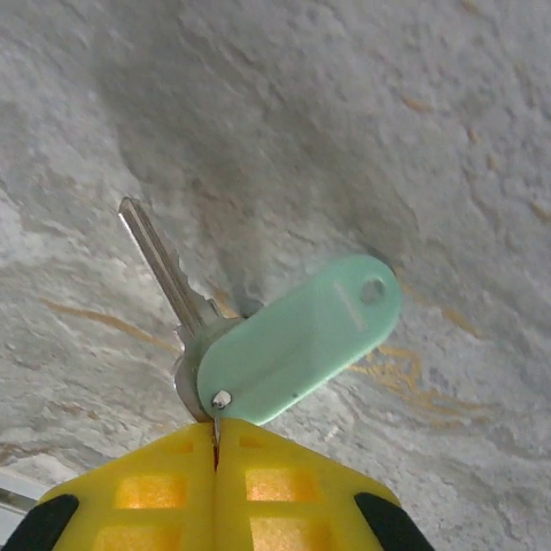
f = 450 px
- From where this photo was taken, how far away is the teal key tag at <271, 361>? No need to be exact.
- Approximately 10 cm.
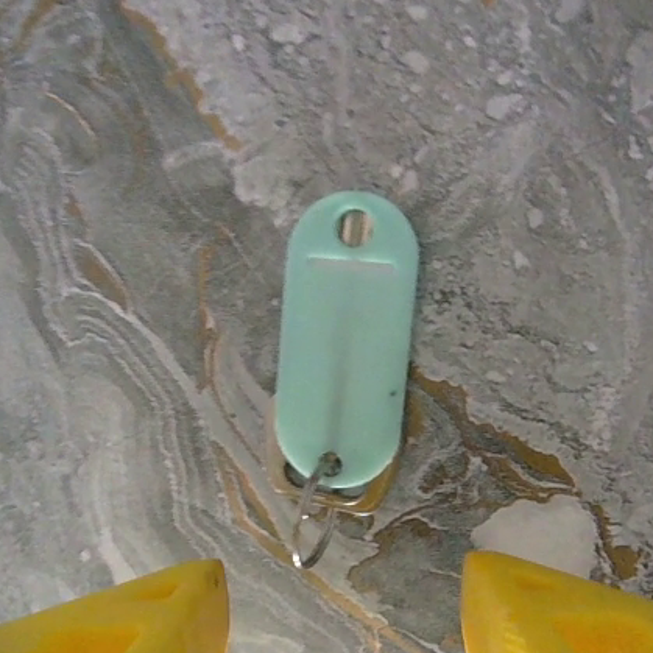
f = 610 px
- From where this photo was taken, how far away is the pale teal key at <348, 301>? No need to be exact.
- Approximately 10 cm.
